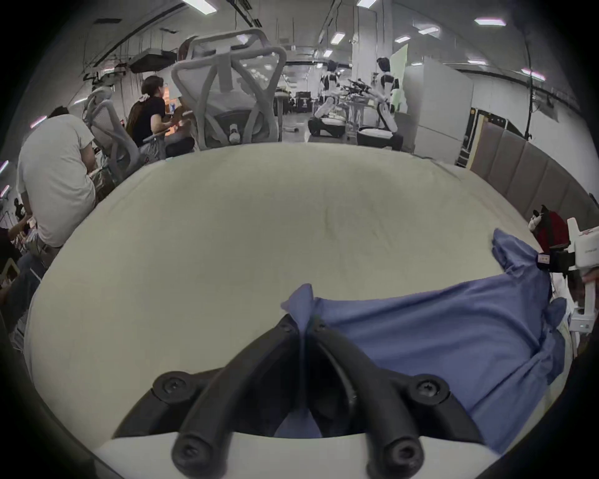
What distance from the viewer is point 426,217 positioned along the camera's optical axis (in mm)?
315

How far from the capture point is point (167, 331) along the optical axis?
15.3 cm

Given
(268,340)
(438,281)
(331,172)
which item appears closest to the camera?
(268,340)

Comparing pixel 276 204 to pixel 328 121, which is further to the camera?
pixel 328 121

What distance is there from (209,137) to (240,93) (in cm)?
29.1

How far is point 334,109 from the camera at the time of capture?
2.888 meters

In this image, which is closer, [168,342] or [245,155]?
[168,342]

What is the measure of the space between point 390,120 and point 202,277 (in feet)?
9.807

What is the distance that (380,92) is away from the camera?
1705 mm

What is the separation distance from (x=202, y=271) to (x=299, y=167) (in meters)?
0.385

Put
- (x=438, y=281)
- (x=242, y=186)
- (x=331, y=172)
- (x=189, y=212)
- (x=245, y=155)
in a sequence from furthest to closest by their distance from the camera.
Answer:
(x=245, y=155) → (x=331, y=172) → (x=242, y=186) → (x=189, y=212) → (x=438, y=281)

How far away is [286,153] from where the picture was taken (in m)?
0.585

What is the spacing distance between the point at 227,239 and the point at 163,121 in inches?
53.15

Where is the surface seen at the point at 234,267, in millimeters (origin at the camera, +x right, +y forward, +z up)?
(-88, 227, -37)

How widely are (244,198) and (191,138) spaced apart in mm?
1377

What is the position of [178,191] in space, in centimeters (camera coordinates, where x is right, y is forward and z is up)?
(-33.4, 40.3, 13.2)

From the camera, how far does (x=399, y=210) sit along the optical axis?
1.077 feet

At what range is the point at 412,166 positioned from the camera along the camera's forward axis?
556 mm

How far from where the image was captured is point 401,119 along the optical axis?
7.790 ft

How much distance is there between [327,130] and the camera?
284.1 centimetres

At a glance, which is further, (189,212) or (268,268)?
(189,212)

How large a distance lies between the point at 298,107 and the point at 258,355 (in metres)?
6.807

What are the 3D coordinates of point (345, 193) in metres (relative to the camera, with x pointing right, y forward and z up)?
(0.100, 0.371, 0.102)
